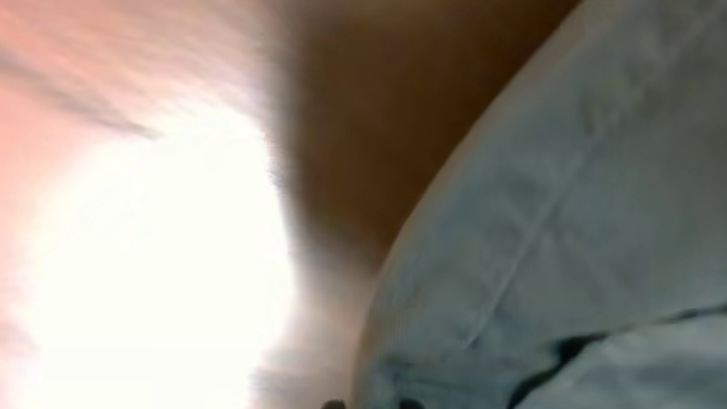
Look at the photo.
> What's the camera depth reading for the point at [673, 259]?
Roughly 13.4 cm
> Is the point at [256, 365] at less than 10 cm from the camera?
No
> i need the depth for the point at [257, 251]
Roughly 13.2 cm
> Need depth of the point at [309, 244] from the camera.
Roughly 13.2 cm
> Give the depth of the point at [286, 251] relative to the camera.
Roughly 13.2 cm
